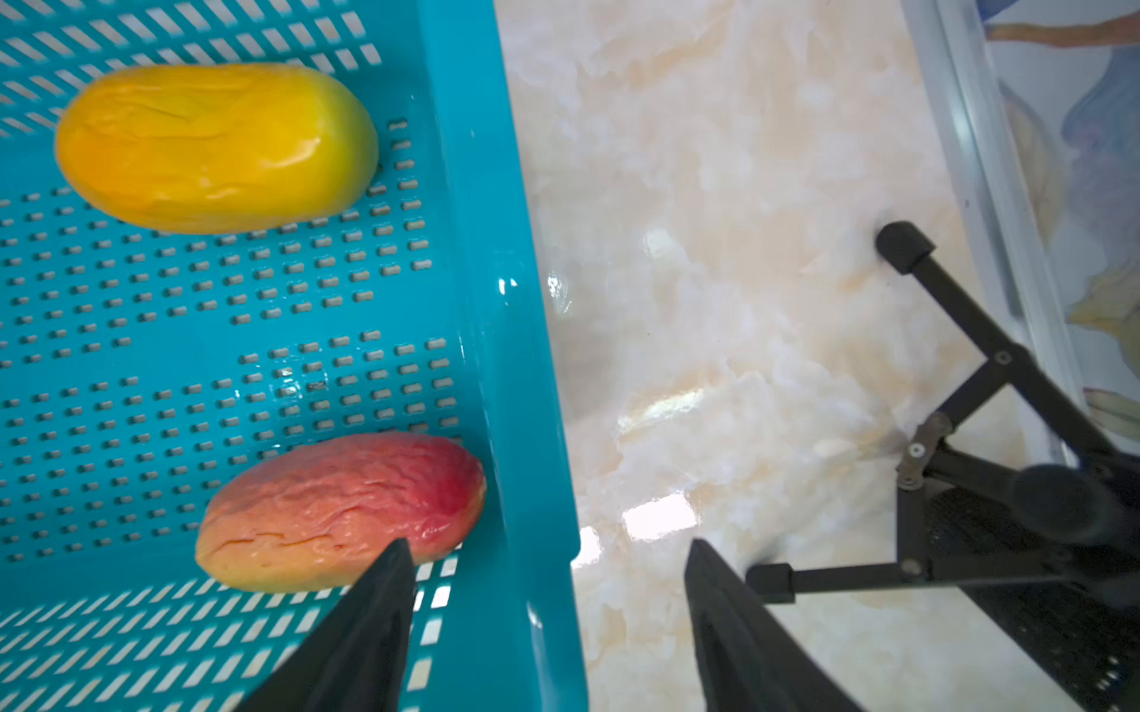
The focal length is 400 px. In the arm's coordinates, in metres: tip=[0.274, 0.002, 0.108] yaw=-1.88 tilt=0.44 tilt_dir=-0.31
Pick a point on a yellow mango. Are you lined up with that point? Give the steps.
Yellow mango: pixel (217, 149)
Going straight down, the gripper lands at: (559, 568)
Offset right in the image ≈ -0.121 m
Offset up in the image ≈ 0.112 m
Image right, in the arm's axes = (cos(yaw), sin(yaw)) = (cos(-1.88), sin(-1.88)) = (-0.304, -0.953)
Image up, in the arm's axes = (-sin(yaw), cos(yaw)) = (0.953, -0.304)
Move = offset right * image right + offset up * image up = -0.121 * (-0.304, -0.953) + 0.112 * (0.953, -0.304) = (0.144, 0.081) m
Goal = tip + move = (0.274, 0.002) + (0.144, 0.081) = (0.418, 0.083) m
Length of the move = sqrt(0.144^2 + 0.081^2) = 0.165 m
Lined up (within 0.02 m)? 0.165 >= 0.02, so no
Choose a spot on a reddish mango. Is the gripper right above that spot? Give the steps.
Reddish mango: pixel (339, 511)
Going straight down, the gripper lands at: (559, 568)
Offset right in the image ≈ -0.079 m
Offset up in the image ≈ -0.008 m, after correcting for the viewing angle (in raw pixels, the point is above the landing spot)
Image right, in the arm's axes = (cos(yaw), sin(yaw)) = (cos(-1.88), sin(-1.88)) = (-0.304, -0.953)
Image up, in the arm's axes = (-sin(yaw), cos(yaw)) = (0.953, -0.304)
Move = offset right * image right + offset up * image up = -0.079 * (-0.304, -0.953) + (-0.008) * (0.953, -0.304) = (0.016, 0.078) m
Goal = tip + move = (0.274, 0.002) + (0.016, 0.078) = (0.290, 0.080) m
Length of the move = sqrt(0.016^2 + 0.078^2) = 0.080 m
Lined up (within 0.02 m)? 0.080 >= 0.02, so no
